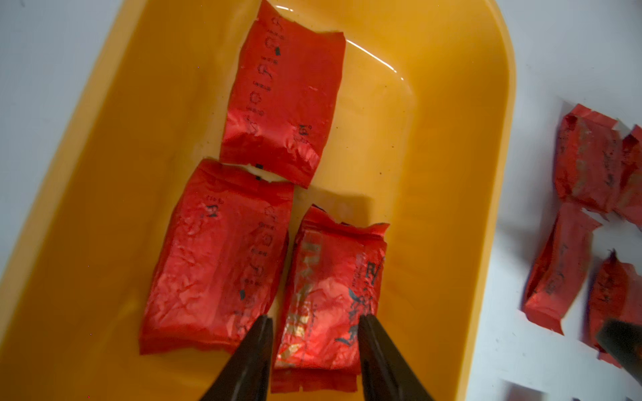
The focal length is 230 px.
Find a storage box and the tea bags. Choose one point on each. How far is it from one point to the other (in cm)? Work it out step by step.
Storage box: at (433, 174), depth ≈ 14.6 cm
Tea bags: at (278, 104), depth ≈ 12.2 cm
Difference in the image plane ≈ 10.2 cm
Depth difference = 14.6 - 12.2 = 2.4 cm
Total distance = √(difference in the image plane² + depth difference²) = √(10.2² + 2.4²) = 10.5 cm
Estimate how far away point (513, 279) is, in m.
0.202
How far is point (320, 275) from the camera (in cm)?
11.5
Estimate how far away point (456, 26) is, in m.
0.129
